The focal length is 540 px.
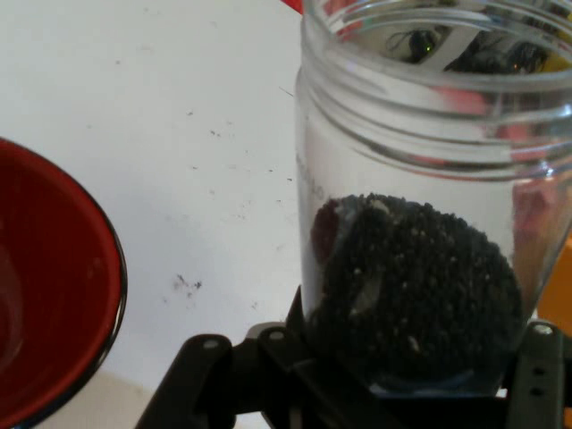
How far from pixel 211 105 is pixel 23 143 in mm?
161

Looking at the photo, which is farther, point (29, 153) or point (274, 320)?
point (274, 320)

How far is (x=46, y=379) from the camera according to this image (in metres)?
0.228

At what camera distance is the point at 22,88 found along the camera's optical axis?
14.75 inches

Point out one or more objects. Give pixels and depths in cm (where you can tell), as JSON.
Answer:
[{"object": "bowl", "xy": [49, 295], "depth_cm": 27.2}, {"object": "jar", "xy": [429, 178]}]

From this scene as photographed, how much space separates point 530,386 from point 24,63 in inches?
15.51

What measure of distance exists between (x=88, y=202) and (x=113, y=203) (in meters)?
0.083

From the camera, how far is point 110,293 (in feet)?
0.806

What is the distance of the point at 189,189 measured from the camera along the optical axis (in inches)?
15.34

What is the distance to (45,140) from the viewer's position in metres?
0.356

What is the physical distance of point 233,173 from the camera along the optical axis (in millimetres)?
422

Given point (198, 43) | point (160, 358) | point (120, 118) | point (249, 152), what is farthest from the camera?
point (198, 43)

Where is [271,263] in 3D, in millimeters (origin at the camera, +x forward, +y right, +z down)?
(383, -11, 35)

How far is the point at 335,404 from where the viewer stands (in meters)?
0.098

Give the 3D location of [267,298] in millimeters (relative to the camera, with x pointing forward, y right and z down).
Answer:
(362, -13, 57)

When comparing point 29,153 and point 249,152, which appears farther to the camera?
point 249,152

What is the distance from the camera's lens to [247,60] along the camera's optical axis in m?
0.534

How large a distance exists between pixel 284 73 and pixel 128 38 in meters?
0.160
